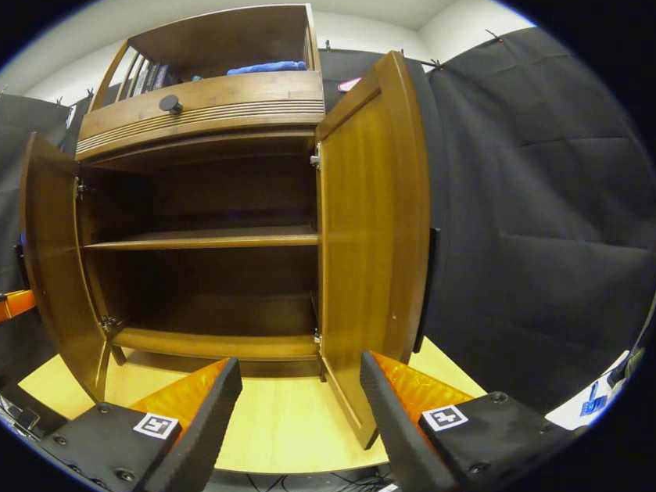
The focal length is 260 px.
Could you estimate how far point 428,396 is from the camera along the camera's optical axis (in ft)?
0.287

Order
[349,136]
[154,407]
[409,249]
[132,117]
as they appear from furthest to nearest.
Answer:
[132,117], [349,136], [409,249], [154,407]

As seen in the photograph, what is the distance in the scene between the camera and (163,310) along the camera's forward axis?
64.5 cm

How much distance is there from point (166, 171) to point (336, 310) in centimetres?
74.7

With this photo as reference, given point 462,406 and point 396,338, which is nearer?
point 462,406

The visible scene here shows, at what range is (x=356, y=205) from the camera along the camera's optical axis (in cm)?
29.0

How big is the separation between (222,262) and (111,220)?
0.411 metres

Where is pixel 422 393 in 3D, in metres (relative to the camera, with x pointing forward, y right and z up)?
(0.091, 0.048, -0.077)

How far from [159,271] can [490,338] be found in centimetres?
133.0

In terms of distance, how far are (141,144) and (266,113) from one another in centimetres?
26.4

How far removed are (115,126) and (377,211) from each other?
56.6 centimetres

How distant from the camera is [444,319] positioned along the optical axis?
1049mm

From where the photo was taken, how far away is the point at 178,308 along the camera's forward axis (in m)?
0.674

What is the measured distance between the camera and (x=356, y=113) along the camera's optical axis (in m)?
0.251

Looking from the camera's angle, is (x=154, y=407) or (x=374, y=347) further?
(x=374, y=347)

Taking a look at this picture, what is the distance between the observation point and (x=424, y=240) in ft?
0.558

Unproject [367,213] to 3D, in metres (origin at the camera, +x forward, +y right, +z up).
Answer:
(0.261, 0.042, 0.039)

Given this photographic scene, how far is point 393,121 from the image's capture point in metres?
0.176

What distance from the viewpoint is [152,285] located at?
0.700 meters

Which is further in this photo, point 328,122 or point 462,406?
point 328,122

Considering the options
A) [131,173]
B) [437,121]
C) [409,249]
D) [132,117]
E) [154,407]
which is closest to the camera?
[154,407]

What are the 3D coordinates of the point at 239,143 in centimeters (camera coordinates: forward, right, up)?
(45.4, -17.7, 24.5)

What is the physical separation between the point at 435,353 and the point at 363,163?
0.636 metres
